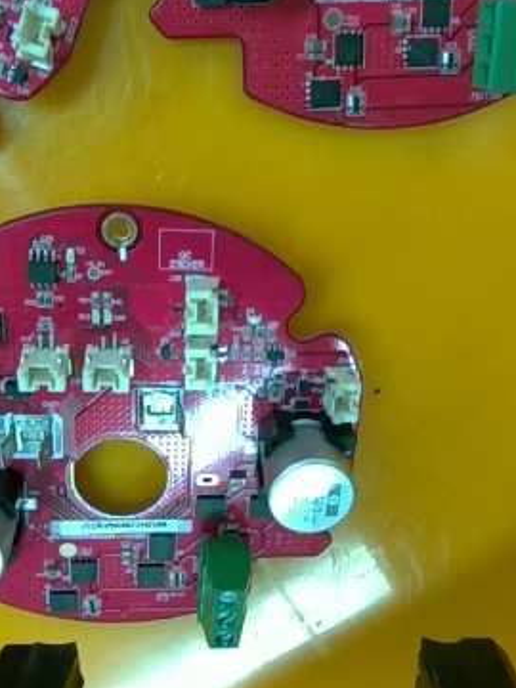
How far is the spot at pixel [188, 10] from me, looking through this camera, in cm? 13.0 cm
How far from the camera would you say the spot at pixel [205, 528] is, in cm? 15.8 cm
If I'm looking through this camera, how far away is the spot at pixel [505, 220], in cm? 15.1 cm
